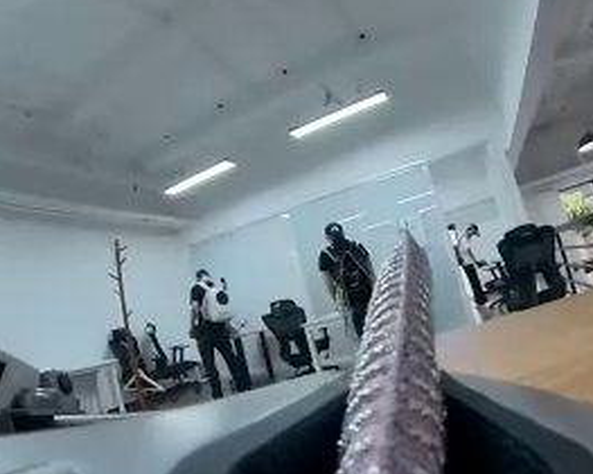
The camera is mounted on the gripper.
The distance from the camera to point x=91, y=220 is 4.80 metres.
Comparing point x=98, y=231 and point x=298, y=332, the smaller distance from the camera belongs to point x=298, y=332.
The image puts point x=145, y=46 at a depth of 3.12 metres.
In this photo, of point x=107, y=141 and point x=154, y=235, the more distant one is point x=154, y=235.
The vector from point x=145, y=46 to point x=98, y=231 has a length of 2.78 metres.
